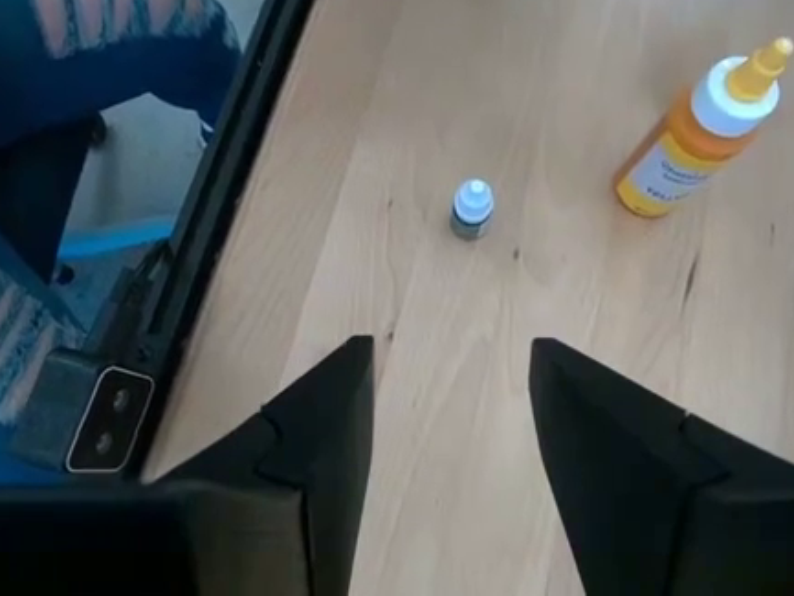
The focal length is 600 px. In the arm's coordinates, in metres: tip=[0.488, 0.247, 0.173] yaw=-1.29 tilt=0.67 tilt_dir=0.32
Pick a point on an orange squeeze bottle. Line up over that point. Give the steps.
Orange squeeze bottle: pixel (695, 131)
Where the gripper would land: (439, 422)
Error right in the picture ≈ 0.102 m
Error up in the picture ≈ 0.107 m
Picture right, in the arm's axes = (cos(yaw), sin(yaw)) = (cos(-1.29), sin(-1.29)) = (0.277, -0.961)
Picture up, in the arm's axes = (-sin(yaw), cos(yaw)) = (0.961, 0.277)
Move = error right × picture right + error up × picture up = 0.102 × (0.277, -0.961) + 0.107 × (0.961, 0.277) = (0.131, -0.068) m
Target = tip + move = (0.488, 0.247) + (0.131, -0.068) = (0.619, 0.179) m
Length of the move = √(0.131² + (-0.068)²) = 0.148 m
Lined up before the move (within 0.02 m)? 0.148 ≥ 0.02, so no
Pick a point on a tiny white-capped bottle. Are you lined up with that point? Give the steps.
Tiny white-capped bottle: pixel (472, 208)
Where the gripper would land: (439, 422)
Error right in the picture ≈ 0.015 m
Error up in the picture ≈ 0.092 m
Picture right, in the arm's axes = (cos(yaw), sin(yaw)) = (cos(-1.29), sin(-1.29)) = (0.277, -0.961)
Picture up, in the arm's axes = (-sin(yaw), cos(yaw)) = (0.961, 0.277)
Move = error right × picture right + error up × picture up = 0.015 × (0.277, -0.961) + 0.092 × (0.961, 0.277) = (0.093, 0.011) m
Target = tip + move = (0.488, 0.247) + (0.093, 0.011) = (0.581, 0.258) m
Length of the move = √(0.093² + 0.011²) = 0.094 m
Lined up (within 0.02 m)? 0.094 ≥ 0.02, so no
